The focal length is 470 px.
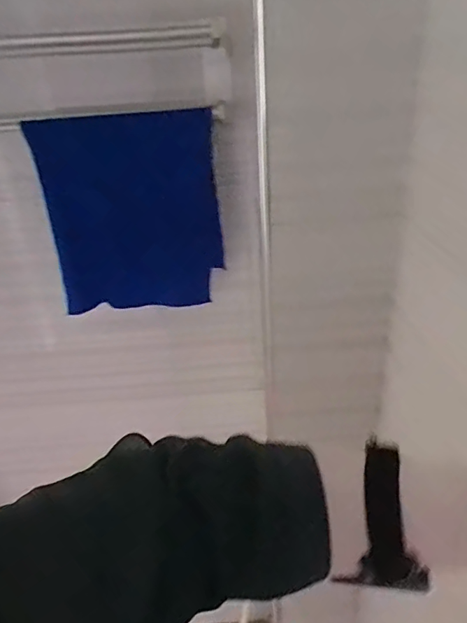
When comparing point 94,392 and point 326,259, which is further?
point 94,392

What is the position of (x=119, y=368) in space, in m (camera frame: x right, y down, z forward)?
(-0.236, 0.118, 0.979)

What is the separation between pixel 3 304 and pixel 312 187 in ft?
2.169

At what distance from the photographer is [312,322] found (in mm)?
692

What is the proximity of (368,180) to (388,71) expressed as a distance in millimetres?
120

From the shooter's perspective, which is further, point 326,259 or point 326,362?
point 326,362

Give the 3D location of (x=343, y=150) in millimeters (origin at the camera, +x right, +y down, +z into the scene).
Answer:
(131, -192, 562)

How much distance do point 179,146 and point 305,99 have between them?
0.250 metres

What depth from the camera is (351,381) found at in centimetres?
72.9

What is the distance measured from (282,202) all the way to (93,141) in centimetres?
30.3

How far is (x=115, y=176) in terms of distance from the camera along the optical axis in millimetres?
738

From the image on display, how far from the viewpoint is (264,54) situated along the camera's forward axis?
0.523 meters

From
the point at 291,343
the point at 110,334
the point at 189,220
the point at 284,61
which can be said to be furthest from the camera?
the point at 110,334

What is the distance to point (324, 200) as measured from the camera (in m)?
0.595

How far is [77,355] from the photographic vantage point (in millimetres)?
960

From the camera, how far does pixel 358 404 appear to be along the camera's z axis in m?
0.743

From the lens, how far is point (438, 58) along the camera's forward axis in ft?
1.687

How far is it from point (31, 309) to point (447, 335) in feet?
2.527

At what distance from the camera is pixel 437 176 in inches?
23.19

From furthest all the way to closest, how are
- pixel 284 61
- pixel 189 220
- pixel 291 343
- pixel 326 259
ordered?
pixel 189 220
pixel 291 343
pixel 326 259
pixel 284 61

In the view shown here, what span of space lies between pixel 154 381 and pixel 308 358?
1.323 feet

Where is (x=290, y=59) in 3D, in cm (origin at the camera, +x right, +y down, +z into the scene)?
(6.3, -27.7, 51.9)

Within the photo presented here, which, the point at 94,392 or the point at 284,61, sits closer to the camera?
the point at 284,61
